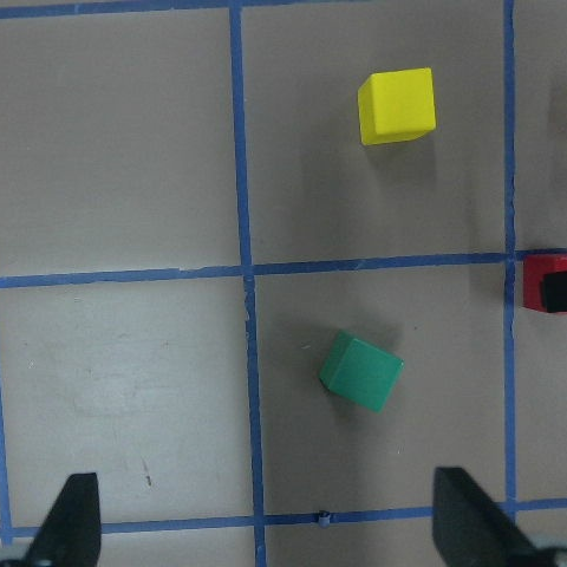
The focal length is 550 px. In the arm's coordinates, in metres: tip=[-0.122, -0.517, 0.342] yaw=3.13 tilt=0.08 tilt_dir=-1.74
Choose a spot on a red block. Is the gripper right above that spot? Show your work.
Red block: at (538, 265)
Going straight down, the gripper lands at: (231, 337)
Gap right in the picture ≈ 0.271 m
Gap up in the picture ≈ 0.060 m
Picture right, in the arm's axes = (cos(yaw), sin(yaw)) = (cos(3.13), sin(3.13)) = (-1.000, 0.012)
Picture up, in the arm's axes = (-sin(yaw), cos(yaw)) = (-0.012, -1.000)
Move = gap right · picture right + gap up · picture up = 0.271 · (-1.000, 0.012) + 0.060 · (-0.012, -1.000) = (-0.272, -0.057) m
Target = tip + move = (-0.122, -0.517) + (-0.272, -0.057) = (-0.394, -0.574) m
Distance to move = √((-0.272)² + (-0.057)²) = 0.278 m
Lined up (within 0.02 m)? 0.278 ≥ 0.02, so no
